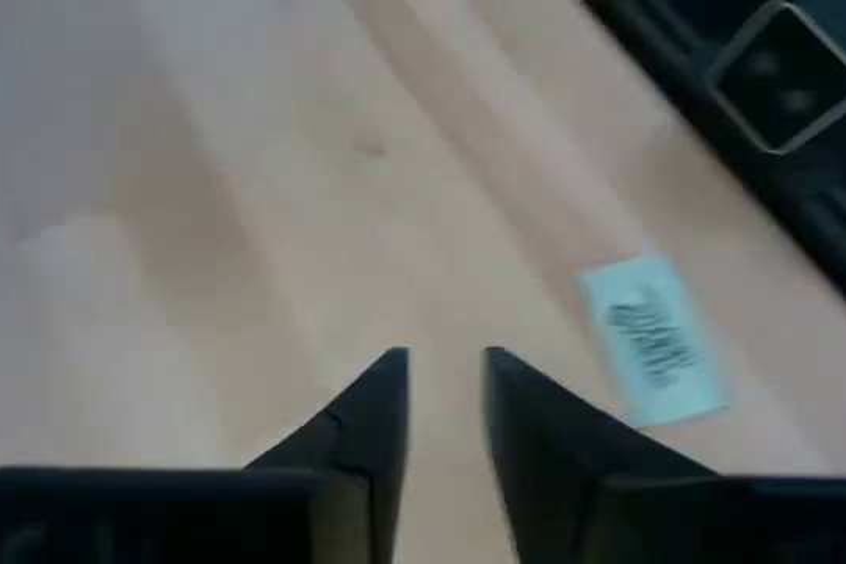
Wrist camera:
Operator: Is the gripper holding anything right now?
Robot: no, nothing
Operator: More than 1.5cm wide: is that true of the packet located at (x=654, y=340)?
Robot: yes
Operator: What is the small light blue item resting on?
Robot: a pale wooden surface
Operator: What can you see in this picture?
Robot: A pale wooden surface, a small light blue rectangle with dark markings, a dark object in the top right corner, and two black gripper fingers.
